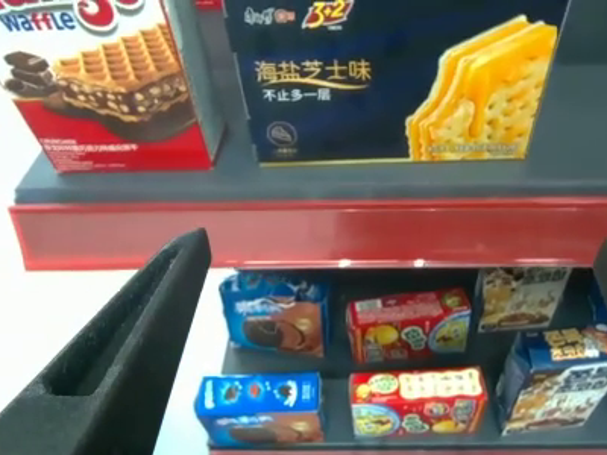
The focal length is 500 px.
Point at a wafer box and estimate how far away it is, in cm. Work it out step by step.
Pixel: (384, 81)
Edge pixels: (242, 81), (544, 81)
Size in the image = 544 - 242 = 302 px
True size ≈ 14.5 cm
Depth = focal length × true size / size in the image = 500 × 14.5 / 302 = 24.0 cm
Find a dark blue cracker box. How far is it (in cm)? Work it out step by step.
Pixel: (260, 410)
Edge pixels: (196, 412), (321, 408)
Size in the image = √((321 - 196)² + (412 - 408)²) = 125 px
True size ≈ 12.5 cm
Depth = focal length × true size / size in the image = 500 × 12.5 / 125 = 50.0 cm
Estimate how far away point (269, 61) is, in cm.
23.5
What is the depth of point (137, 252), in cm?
28.2
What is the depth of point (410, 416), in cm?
53.0
